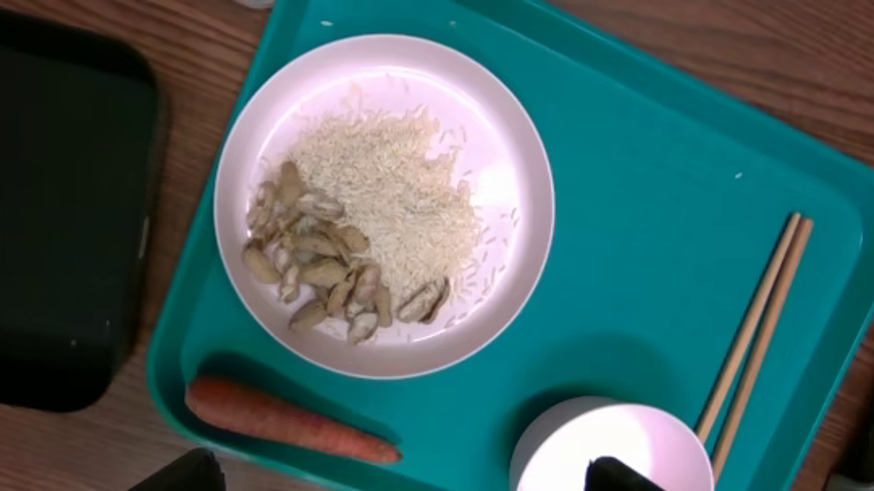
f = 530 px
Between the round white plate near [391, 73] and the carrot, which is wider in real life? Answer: The round white plate.
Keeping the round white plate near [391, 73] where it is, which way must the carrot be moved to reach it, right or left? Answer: Right.
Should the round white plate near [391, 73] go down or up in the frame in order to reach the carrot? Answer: Down.
